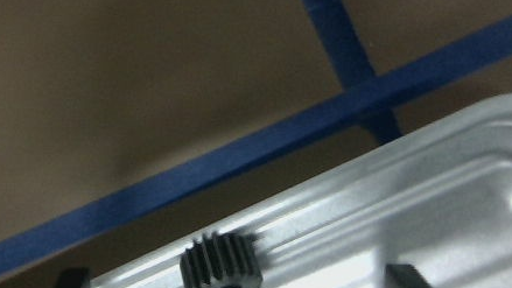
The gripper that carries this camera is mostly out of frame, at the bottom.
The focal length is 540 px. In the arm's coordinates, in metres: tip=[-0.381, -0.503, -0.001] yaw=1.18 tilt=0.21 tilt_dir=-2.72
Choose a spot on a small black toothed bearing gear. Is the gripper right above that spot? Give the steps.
Small black toothed bearing gear: pixel (219, 267)
Where the gripper would land: (234, 285)
Offset right in the image ≈ -0.003 m
Offset up in the image ≈ 0.008 m
Image right, in the arm's axes = (cos(yaw), sin(yaw)) = (cos(1.18), sin(1.18)) = (0.381, 0.925)
Image up, in the arm's axes = (-sin(yaw), cos(yaw)) = (-0.925, 0.381)
Move = offset right · image right + offset up · image up = -0.003 · (0.381, 0.925) + 0.008 · (-0.925, 0.381) = (-0.009, 0.000) m
New position = tip + move = (-0.381, -0.503) + (-0.009, 0.000) = (-0.390, -0.503) m
Length of the move = √((-0.009)² + 0.000²) = 0.009 m
Lined up (within 0.02 m)? 0.009 < 0.02, so yes
